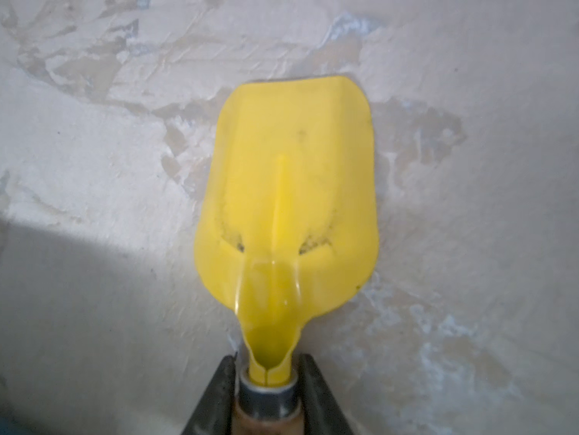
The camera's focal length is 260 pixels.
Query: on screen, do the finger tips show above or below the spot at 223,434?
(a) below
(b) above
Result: b
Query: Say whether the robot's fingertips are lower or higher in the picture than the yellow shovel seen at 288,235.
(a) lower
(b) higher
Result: a
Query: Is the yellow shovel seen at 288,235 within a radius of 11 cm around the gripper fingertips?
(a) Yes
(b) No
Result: a
